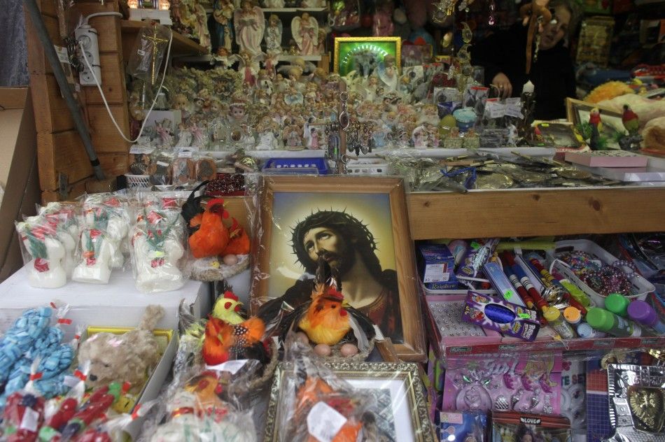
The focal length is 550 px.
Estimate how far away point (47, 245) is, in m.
0.89
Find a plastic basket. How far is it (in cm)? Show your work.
Location: (605, 259)
Edge pixels: (555, 249), (646, 295)
Size in pixels = √((646 − 555)² + (295 − 249)²) = 102 px
Physical size ≈ 22.2 cm
Distance from the camera = focal length × physical size ÷ size in pixels = 550 × 22.2 ÷ 102 = 119.7 cm
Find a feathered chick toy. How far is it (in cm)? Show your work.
Location: (329, 315)
Edge pixels: (309, 301), (369, 344)
Size in pixels = √((369 − 309)² + (344 − 301)²) = 74 px
Physical size ≈ 11.2 cm
Distance from the camera = focal length × physical size ÷ size in pixels = 550 × 11.2 ÷ 74 = 83.2 cm
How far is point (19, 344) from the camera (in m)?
0.74
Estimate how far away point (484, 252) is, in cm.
116.0
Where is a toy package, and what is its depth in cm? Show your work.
Location: (504, 384)
Edge pixels: (444, 387), (560, 384)
Size in pixels = √((560 − 444)² + (387 − 384)²) = 116 px
Physical size ≈ 23.3 cm
Distance from the camera = focal length × physical size ÷ size in pixels = 550 × 23.3 ÷ 116 = 110.5 cm
